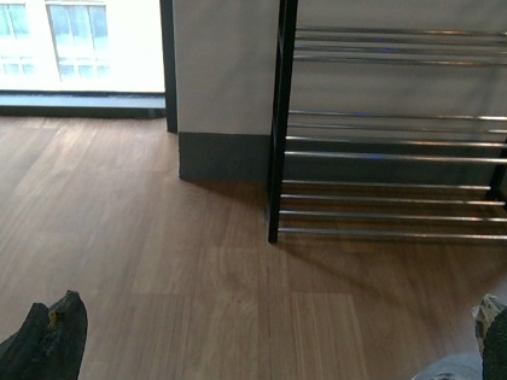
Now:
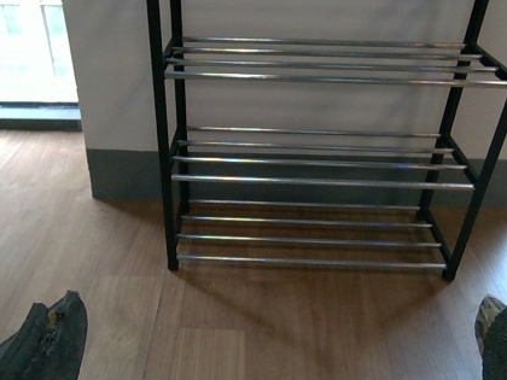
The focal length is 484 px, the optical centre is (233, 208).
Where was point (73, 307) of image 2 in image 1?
on the gripper
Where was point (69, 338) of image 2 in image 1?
on the gripper
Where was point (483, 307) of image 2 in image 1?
on the gripper
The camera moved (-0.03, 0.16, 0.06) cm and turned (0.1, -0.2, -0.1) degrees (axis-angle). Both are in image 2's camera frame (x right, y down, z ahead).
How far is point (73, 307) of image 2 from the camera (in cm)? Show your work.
Match in image 1: it moves with the camera, so can't triangulate
Estimated depth ≈ 9.1 cm
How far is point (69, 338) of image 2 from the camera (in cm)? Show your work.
Match in image 1: it moves with the camera, so can't triangulate
Estimated depth ≈ 8.9 cm
